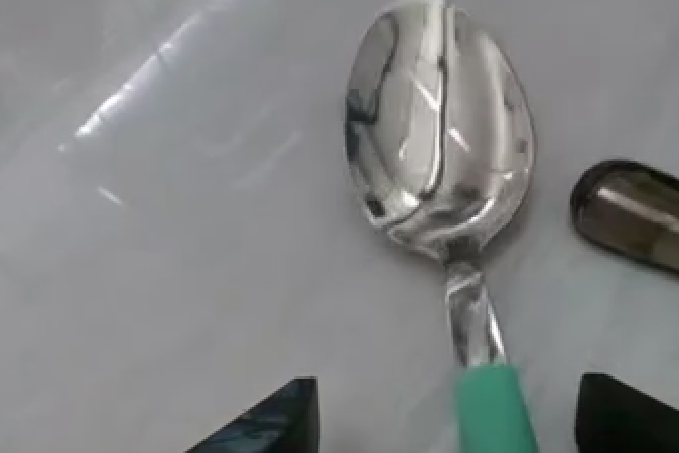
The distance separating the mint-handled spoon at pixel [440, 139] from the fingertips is 49mm.
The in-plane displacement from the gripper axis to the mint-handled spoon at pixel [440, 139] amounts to 1mm to the right and 41mm up.
